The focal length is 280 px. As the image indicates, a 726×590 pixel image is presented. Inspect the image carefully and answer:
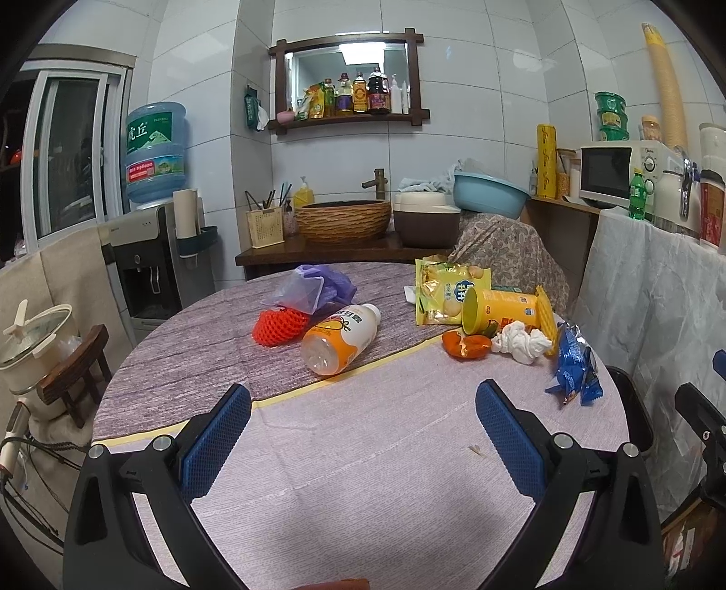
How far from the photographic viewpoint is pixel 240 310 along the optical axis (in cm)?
49.9

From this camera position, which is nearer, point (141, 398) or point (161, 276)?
point (141, 398)

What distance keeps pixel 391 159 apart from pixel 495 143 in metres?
0.541

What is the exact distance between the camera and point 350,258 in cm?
92.9

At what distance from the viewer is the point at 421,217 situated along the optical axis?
0.843 metres

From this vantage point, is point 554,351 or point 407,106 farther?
point 407,106

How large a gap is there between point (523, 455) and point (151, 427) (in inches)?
13.58

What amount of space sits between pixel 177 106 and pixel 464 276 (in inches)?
44.14

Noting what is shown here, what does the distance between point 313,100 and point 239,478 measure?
137.0cm

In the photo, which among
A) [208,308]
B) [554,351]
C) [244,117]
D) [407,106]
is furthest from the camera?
[407,106]

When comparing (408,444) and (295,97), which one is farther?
(295,97)

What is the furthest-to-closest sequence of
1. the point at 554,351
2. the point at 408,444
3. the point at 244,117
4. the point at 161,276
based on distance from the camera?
1. the point at 244,117
2. the point at 161,276
3. the point at 554,351
4. the point at 408,444

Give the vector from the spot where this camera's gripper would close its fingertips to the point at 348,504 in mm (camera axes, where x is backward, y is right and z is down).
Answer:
(-46, -12, 122)

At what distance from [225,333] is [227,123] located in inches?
34.34

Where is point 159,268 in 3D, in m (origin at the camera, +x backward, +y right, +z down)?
(-0.770, -0.712, -0.125)

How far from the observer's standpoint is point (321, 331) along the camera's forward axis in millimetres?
301

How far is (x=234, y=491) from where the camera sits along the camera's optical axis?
0.584 ft

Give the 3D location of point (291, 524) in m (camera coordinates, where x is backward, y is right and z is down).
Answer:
(-0.157, -0.055, 0.167)

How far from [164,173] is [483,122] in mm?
1406

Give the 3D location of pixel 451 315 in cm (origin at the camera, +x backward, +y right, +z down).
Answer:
(-42.3, 13.7, 1.8)

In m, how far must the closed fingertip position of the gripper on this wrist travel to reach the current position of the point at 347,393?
0.181

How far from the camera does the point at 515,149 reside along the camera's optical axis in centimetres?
110.3

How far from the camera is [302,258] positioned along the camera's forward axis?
37.49 inches

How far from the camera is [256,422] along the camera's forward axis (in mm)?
255

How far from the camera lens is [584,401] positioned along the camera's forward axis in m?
0.237

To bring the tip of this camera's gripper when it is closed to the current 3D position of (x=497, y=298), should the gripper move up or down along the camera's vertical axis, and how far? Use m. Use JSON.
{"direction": "up", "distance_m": 0.043}

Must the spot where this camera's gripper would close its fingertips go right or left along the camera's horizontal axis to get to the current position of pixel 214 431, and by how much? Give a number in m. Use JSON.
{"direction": "left", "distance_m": 0.049}
